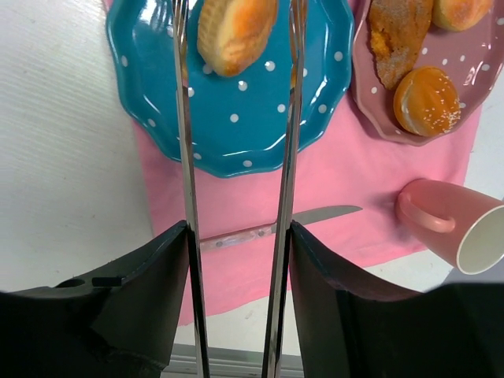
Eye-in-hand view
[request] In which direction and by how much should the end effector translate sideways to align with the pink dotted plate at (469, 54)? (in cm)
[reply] My estimate is 23.8 centimetres to the right.
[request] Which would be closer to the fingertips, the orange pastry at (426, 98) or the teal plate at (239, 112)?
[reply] The teal plate is the closer one.
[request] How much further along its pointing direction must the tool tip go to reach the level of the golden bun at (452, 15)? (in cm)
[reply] It's 21.0 centimetres.
